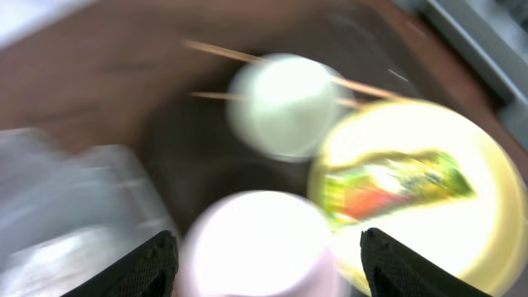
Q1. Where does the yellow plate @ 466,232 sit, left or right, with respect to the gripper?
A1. From what I can see, right.

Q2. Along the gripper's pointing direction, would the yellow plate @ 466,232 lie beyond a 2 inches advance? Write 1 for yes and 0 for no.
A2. 1

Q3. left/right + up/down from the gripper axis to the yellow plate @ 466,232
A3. Go 7.3 inches to the right and 4.1 inches down.

